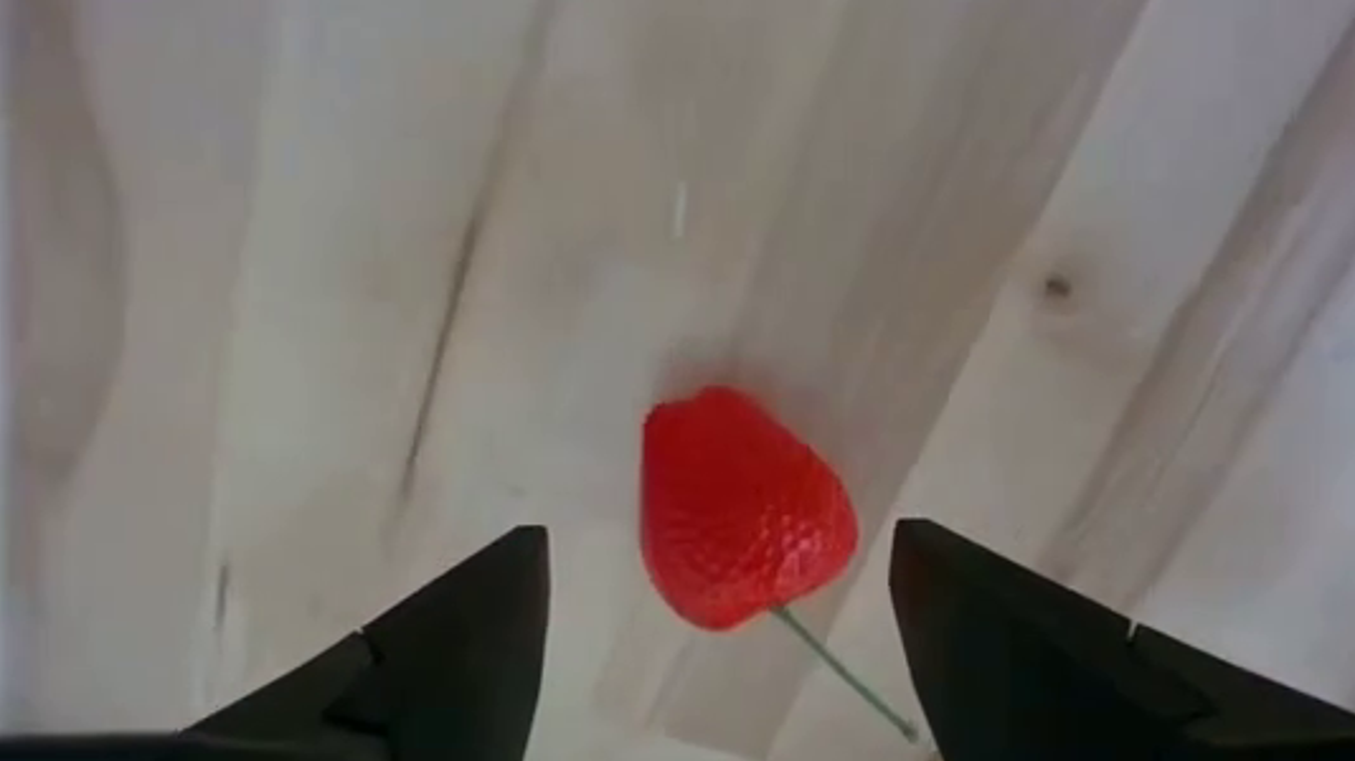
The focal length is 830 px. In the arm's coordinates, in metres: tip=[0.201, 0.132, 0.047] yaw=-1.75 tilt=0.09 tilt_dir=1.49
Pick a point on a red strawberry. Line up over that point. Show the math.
Red strawberry: at (747, 506)
Where the gripper would land: (742, 481)
Gap right in the picture ≈ 0.001 m
Gap up in the picture ≈ -0.004 m
Picture right, in the arm's axes = (cos(yaw), sin(yaw)) = (cos(-1.75), sin(-1.75)) = (-0.178, -0.984)
Picture up, in the arm's axes = (-sin(yaw), cos(yaw)) = (0.984, -0.178)
Move = gap right * picture right + gap up * picture up = 0.001 * (-0.178, -0.984) + (-0.004) * (0.984, -0.178) = (-0.004, 0.000) m
New position = tip + move = (0.201, 0.132) + (-0.004, 0.000) = (0.197, 0.132) m
Length of the move = sqrt((-0.004)^2 + 0.000^2) = 0.004 m
Already lined up (within 0.02 m)? 0.004 < 0.02, so yes
